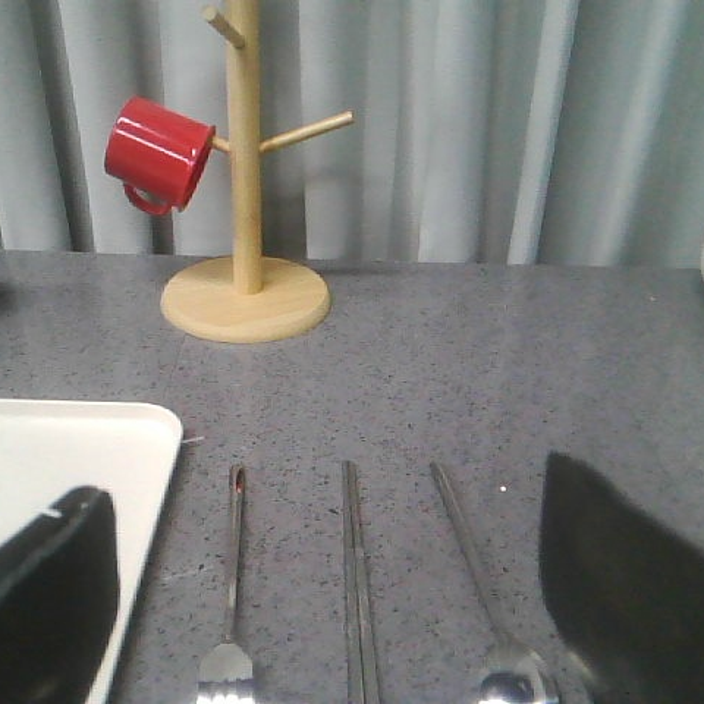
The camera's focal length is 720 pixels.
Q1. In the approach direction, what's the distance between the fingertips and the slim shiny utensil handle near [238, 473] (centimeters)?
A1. Looks like 28.8 centimeters.

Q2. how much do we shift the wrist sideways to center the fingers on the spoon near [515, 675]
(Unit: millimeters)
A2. 85 millimeters to the right or so.

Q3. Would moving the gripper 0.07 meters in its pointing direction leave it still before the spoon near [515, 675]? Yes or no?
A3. yes

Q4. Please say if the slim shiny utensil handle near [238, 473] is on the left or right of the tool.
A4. Left, as far as I can tell.

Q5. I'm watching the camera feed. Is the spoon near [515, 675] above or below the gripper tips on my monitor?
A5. In the camera image, the spoon near [515, 675] is below the gripper tips.

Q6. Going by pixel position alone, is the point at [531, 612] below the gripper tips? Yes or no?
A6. Yes.

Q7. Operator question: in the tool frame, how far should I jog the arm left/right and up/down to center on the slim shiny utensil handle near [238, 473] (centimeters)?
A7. It's 5.5 centimeters to the left and 16.5 centimeters down in the gripper's frame.

